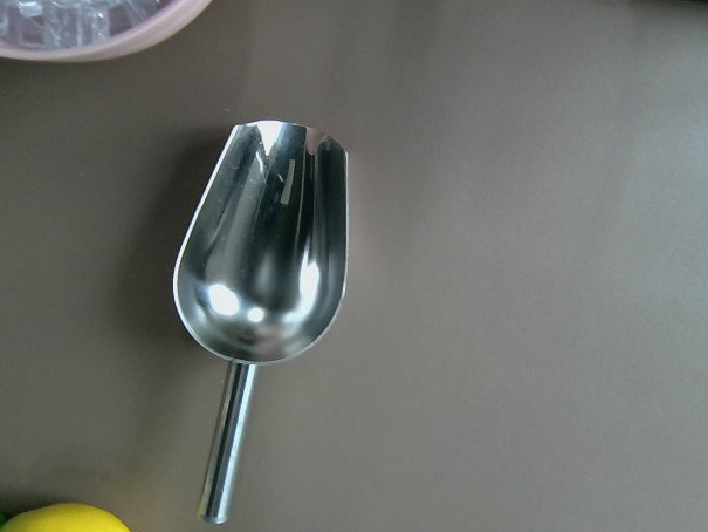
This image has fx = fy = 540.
Prompt: In this picture, how far from the camera is the surface at (548, 148)? Answer in cm. Answer in JSON.
Response: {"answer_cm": 35.2}

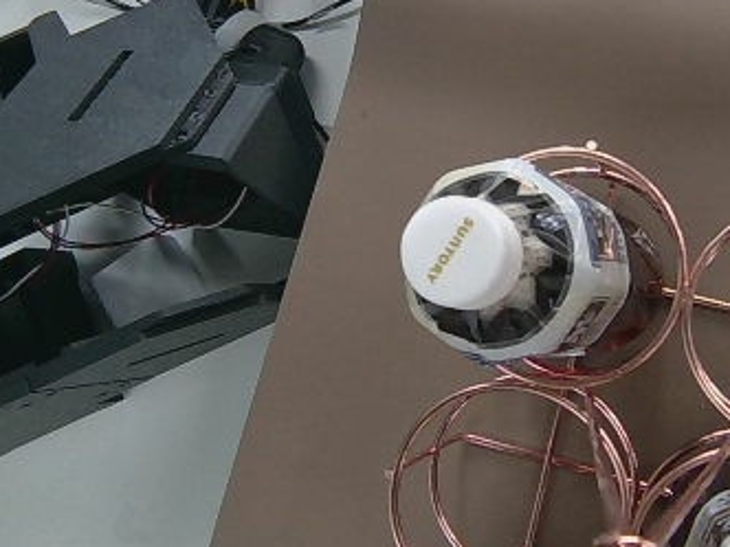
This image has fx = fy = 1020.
Prompt: In this picture, how far from the camera is the surface at (242, 534)? Answer in cm. Answer in JSON.
Response: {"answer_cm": 51.3}

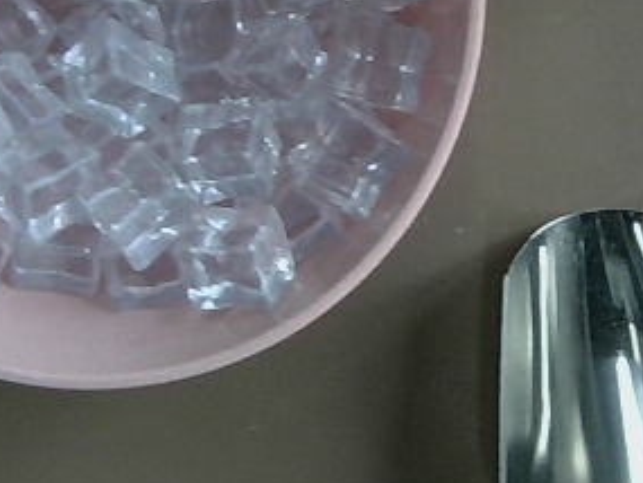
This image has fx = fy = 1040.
Prompt: In this picture, how far from the camera is the surface at (53, 436)? Answer in cm. Answer in JSON.
Response: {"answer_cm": 38.1}

